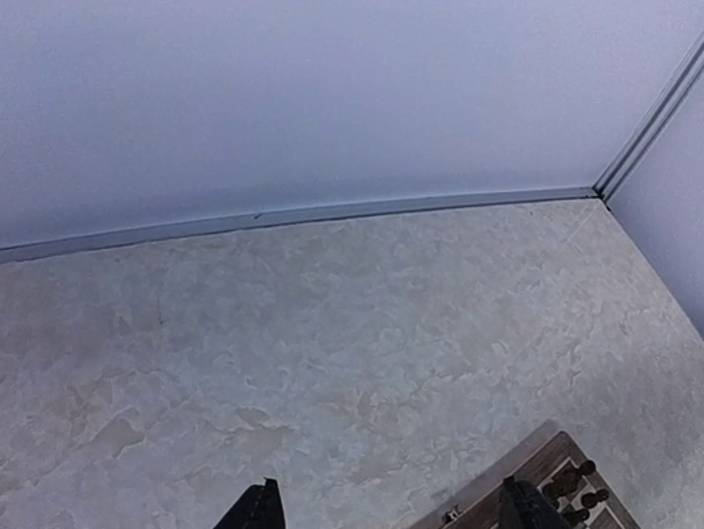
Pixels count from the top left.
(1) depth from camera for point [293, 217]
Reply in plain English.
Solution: Seen from the camera, point [293, 217] lies at a depth of 0.538 m.
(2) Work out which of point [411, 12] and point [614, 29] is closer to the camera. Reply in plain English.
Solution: Weighing point [411, 12] against point [614, 29] for camera distance, the nearer is point [411, 12].
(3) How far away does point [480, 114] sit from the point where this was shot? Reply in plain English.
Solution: The scene depth at point [480, 114] is 0.551 m.
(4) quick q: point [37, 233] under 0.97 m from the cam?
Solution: yes
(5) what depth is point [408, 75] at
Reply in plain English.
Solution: From the lens, point [408, 75] is about 0.467 m away.
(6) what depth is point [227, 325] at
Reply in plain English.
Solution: From where the picture was taken, point [227, 325] is about 0.421 m away.
